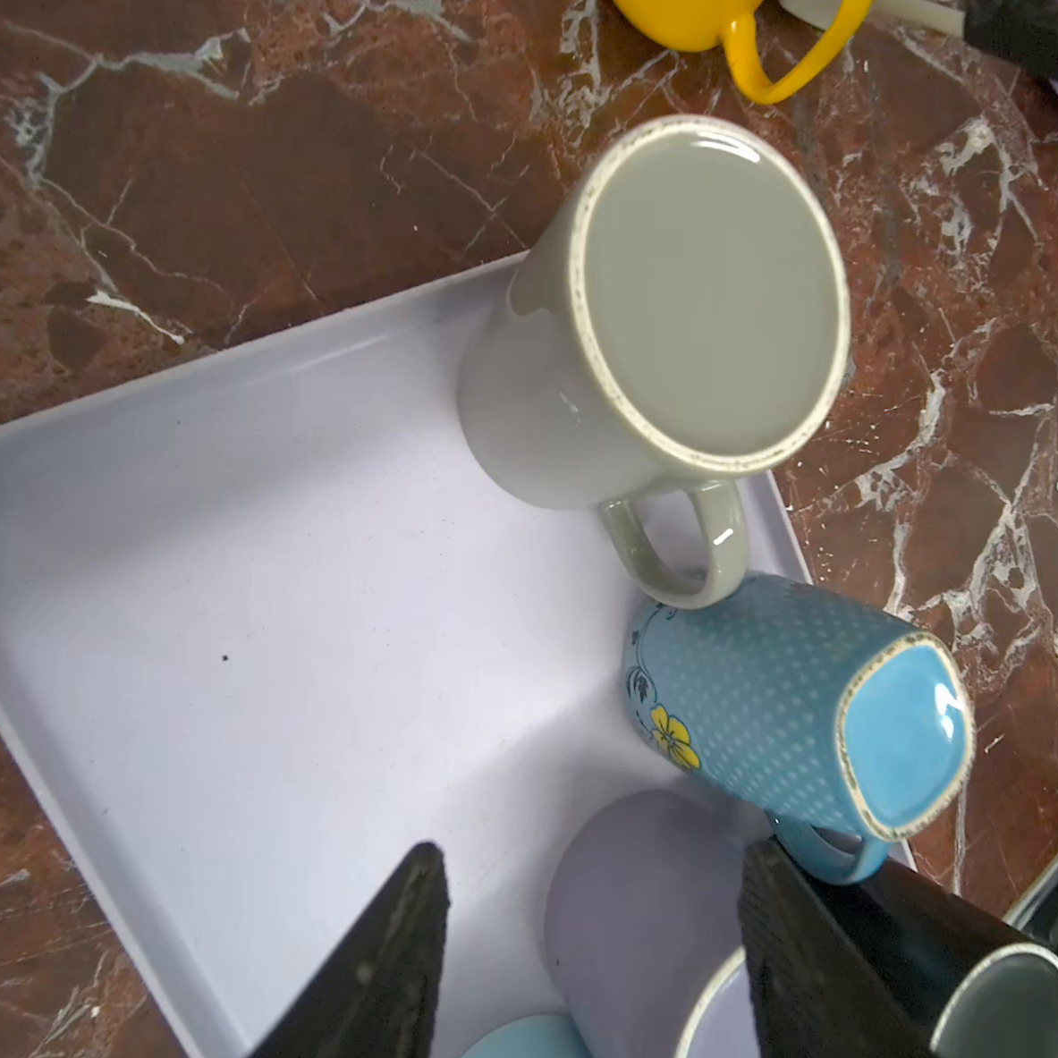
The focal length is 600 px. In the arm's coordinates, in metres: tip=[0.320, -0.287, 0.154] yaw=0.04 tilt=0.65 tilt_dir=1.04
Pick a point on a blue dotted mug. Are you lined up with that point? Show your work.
Blue dotted mug: at (779, 707)
Spot straight below the gripper: (444, 709)
Error right in the picture ≈ 0.081 m
Error up in the picture ≈ 0.010 m
Picture right, in the arm's axes = (cos(yaw), sin(yaw)) = (cos(0.04), sin(0.04)) = (0.999, 0.040)
Picture up, in the arm's axes = (-sin(yaw), cos(yaw)) = (-0.040, 0.999)
Move = error right · picture right + error up · picture up = 0.081 · (0.999, 0.040) + 0.010 · (-0.040, 0.999) = (0.081, 0.013) m
New position = tip + move = (0.320, -0.287) + (0.081, 0.013) = (0.401, -0.274) m
Length of the move = √(0.081² + 0.013²) = 0.082 m
Lined up (within 0.02 m)? 0.082 ≥ 0.02, so no
